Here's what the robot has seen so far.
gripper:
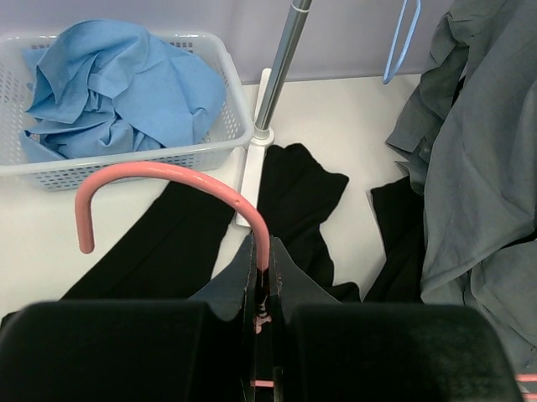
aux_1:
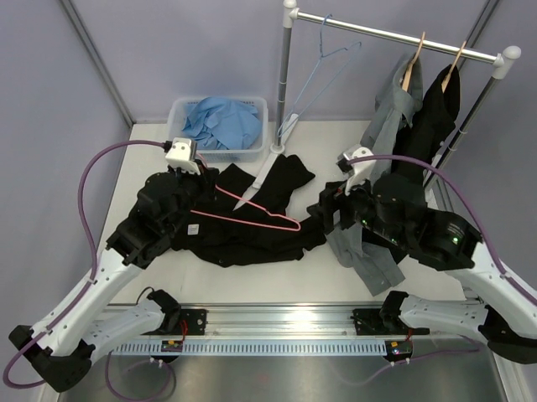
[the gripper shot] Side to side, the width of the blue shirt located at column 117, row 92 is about 24.9cm.
